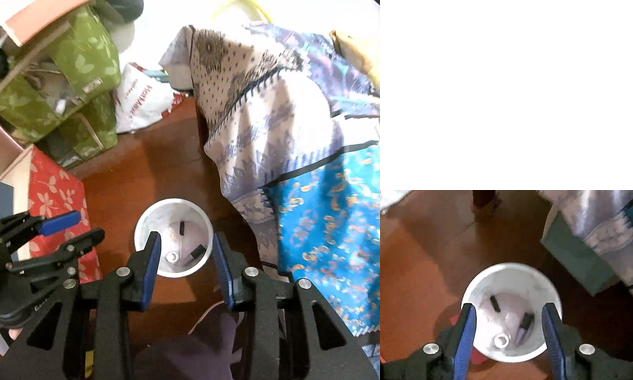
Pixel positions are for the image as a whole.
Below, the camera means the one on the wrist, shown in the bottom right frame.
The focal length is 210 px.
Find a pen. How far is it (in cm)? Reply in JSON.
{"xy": [525, 325], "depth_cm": 50.5}
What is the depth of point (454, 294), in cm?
55.6
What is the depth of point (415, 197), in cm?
66.8
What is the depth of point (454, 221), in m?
0.647
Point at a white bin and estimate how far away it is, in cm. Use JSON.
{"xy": [511, 311], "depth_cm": 51.5}
